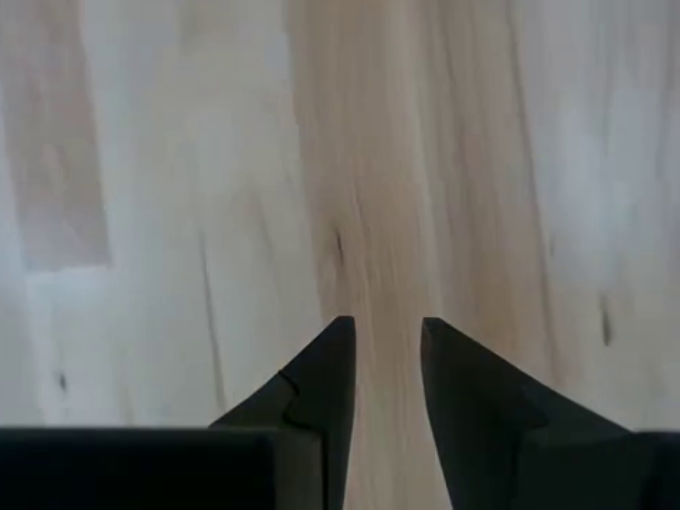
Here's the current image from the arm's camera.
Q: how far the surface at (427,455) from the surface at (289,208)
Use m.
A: Roughly 0.100 m.
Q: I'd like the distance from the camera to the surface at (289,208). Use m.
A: 0.169 m.
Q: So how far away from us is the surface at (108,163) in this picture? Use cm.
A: Around 18.8 cm.
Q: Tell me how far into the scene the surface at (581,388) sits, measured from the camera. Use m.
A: About 0.146 m.
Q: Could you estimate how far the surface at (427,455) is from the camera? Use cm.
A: 16.0 cm or so.
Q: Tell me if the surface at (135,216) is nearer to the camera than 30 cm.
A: Yes.
